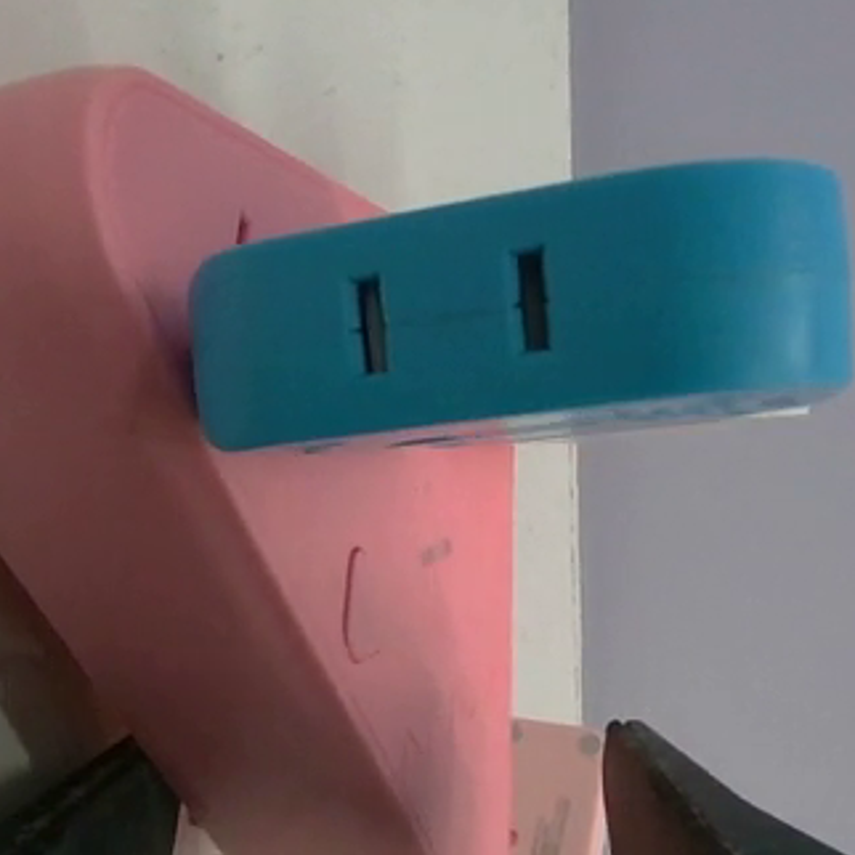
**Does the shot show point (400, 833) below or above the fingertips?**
below

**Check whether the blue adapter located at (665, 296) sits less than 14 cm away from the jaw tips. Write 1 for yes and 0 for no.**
1

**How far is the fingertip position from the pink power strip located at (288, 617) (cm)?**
roughly 4.7 cm

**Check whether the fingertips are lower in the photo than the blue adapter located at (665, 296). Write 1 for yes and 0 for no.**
1

